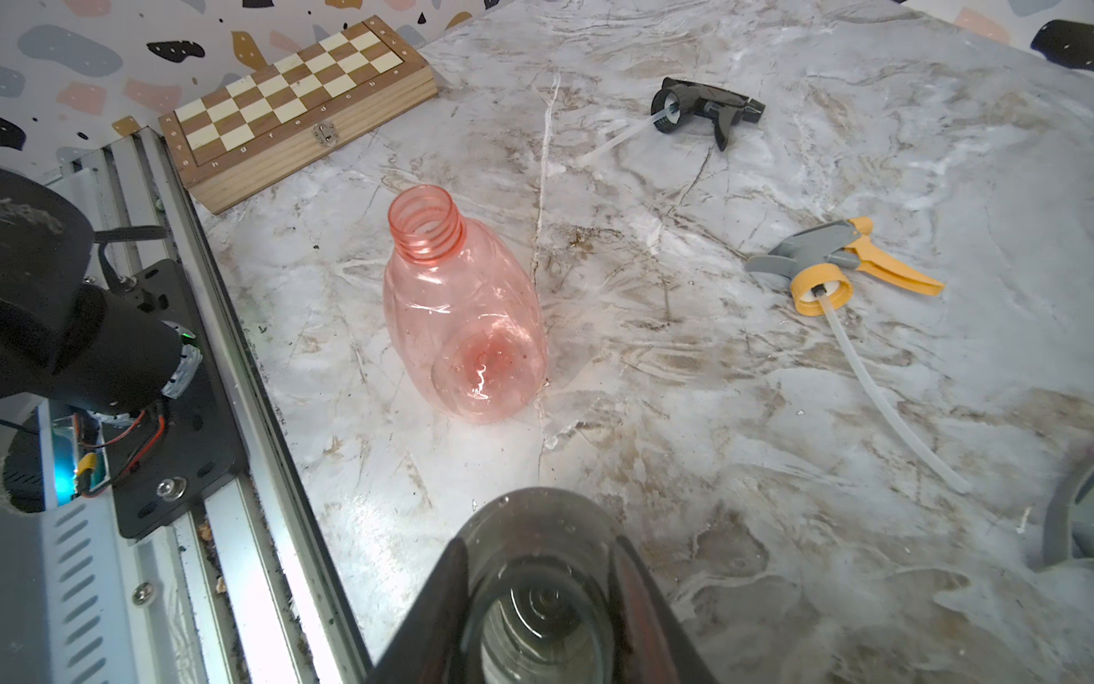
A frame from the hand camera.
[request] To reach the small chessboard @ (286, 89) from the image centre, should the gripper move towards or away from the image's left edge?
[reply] Towards
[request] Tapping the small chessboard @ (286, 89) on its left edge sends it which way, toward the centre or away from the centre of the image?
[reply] Toward the centre
